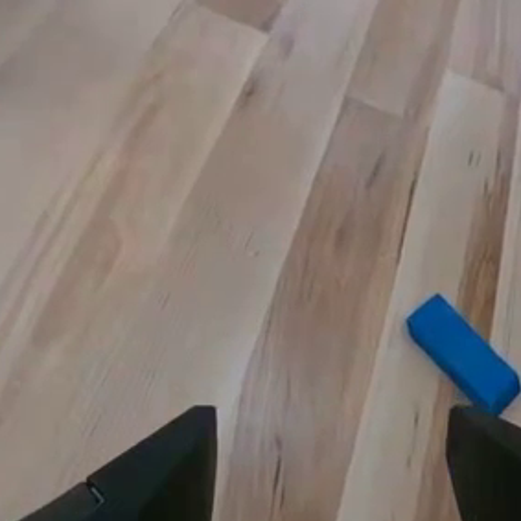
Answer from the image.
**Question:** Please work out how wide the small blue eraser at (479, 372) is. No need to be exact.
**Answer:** 2 centimetres.

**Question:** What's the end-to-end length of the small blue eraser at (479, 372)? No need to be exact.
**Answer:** 5 centimetres.

